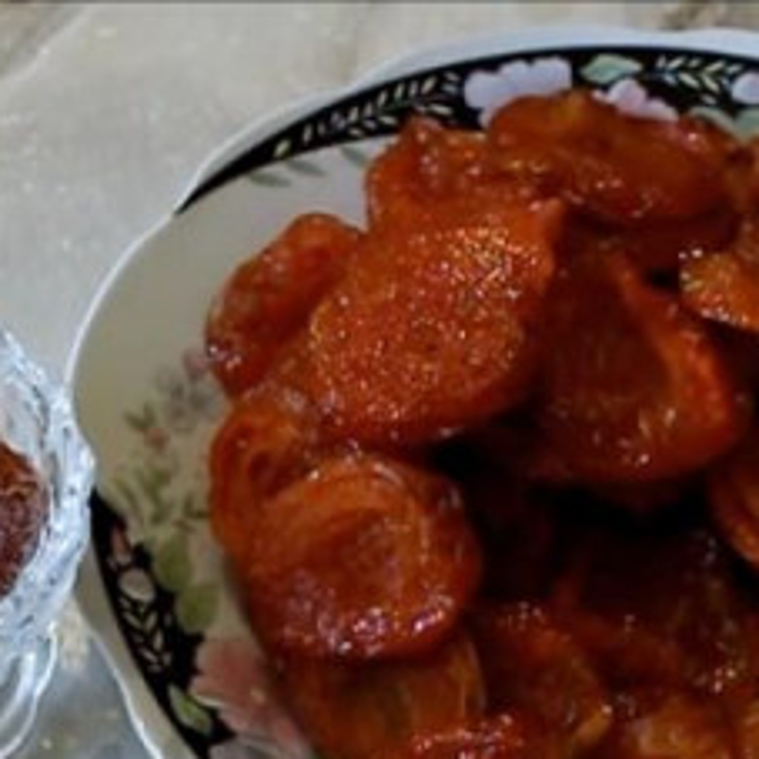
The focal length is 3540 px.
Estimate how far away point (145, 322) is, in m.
0.72
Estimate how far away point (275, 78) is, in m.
0.82
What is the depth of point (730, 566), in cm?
70.6
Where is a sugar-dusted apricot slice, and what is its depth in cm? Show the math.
Location: (432, 326)
Endpoints: (326, 422), (560, 215)
Span in the image = √((560 - 326)² + (422 - 215)²) = 312 px
Physical span ≈ 5.9 cm
Distance from the camera = focal length · physical span / span in the image = 3540 · 5.9 / 312 = 66.9 cm
